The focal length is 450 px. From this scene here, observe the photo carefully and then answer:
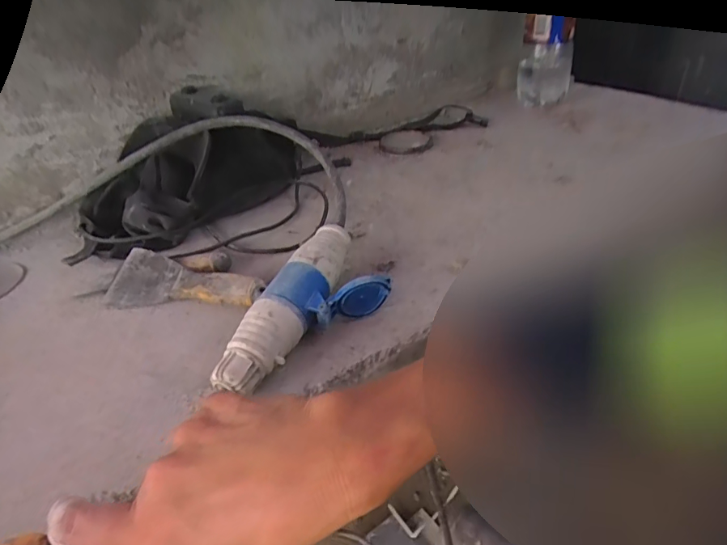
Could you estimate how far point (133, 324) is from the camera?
44.4cm

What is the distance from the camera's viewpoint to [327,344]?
38.9 centimetres

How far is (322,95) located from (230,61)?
0.16 meters

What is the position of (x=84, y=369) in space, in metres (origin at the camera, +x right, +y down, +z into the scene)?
(-0.248, 0.087, 0.404)

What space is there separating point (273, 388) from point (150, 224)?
0.29m

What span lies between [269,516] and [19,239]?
599 mm

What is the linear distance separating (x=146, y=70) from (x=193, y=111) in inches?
3.45

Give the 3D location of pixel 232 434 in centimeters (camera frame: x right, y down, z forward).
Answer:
(-6.9, 8.5, 23.9)

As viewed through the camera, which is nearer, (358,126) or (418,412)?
(418,412)

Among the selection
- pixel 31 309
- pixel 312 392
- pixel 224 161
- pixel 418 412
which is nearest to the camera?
pixel 418 412

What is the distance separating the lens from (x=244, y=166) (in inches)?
24.44

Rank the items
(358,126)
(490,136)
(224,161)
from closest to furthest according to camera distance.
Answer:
(224,161) → (490,136) → (358,126)

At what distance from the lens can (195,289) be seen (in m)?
0.45

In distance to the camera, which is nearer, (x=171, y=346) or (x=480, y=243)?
(x=171, y=346)

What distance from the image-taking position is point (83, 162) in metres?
0.62

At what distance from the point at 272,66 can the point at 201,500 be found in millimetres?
625

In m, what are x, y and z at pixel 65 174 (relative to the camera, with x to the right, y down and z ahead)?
(-0.402, -0.133, 0.615)

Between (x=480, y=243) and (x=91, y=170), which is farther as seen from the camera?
(x=91, y=170)

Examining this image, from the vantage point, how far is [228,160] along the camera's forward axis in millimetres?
600

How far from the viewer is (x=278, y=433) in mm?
234

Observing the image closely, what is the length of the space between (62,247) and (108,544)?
486 millimetres

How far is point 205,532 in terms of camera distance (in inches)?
8.58

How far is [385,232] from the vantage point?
53.2 centimetres
